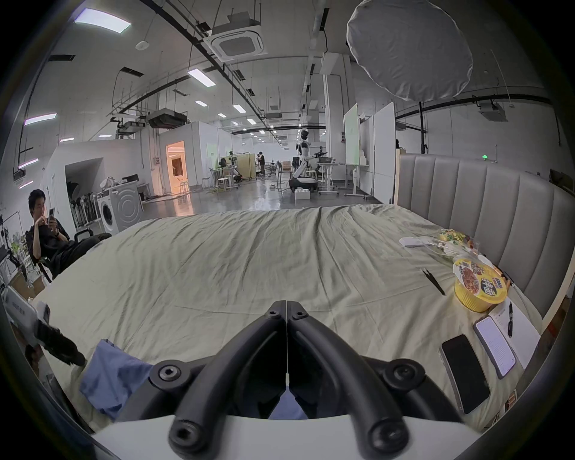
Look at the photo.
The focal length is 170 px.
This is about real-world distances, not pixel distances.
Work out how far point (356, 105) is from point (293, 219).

3.53 m

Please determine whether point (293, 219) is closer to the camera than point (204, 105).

yes

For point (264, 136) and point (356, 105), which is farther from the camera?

point (264, 136)

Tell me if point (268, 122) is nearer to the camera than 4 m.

no

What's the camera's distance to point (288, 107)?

6.40 m

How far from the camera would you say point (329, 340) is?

0.06 m

